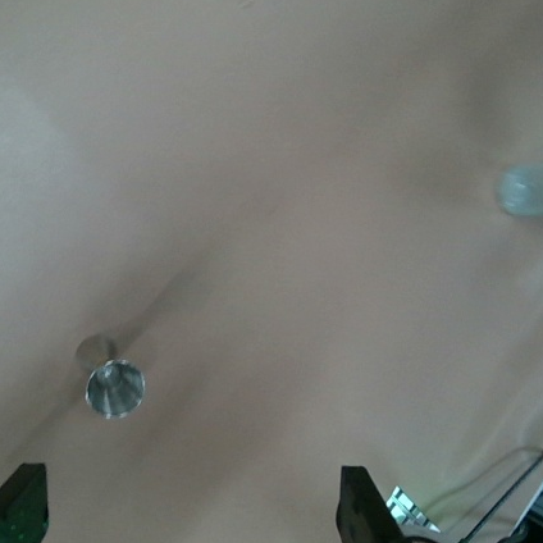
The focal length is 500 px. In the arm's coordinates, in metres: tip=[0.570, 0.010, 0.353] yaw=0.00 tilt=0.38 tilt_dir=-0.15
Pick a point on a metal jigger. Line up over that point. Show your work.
Metal jigger: at (114, 386)
Where the gripper would land: (85, 301)
Offset right in the image ≈ 0.010 m
Offset up in the image ≈ -0.054 m
Image right, in the arm's axes = (cos(yaw), sin(yaw)) = (cos(0.00), sin(0.00)) = (1.000, 0.000)
Image up, in the arm's axes = (-sin(yaw), cos(yaw)) = (0.000, 1.000)
Move = offset right · image right + offset up · image up = 0.010 · (1.000, 0.000) + (-0.054) · (0.000, 1.000) = (0.010, -0.054) m
Target = tip + move = (0.570, 0.010) + (0.010, -0.054) = (0.580, -0.044) m
Length of the move = √(0.010² + (-0.054)²) = 0.055 m
Lined up already (within 0.02 m)? 0.055 ≥ 0.02, so no
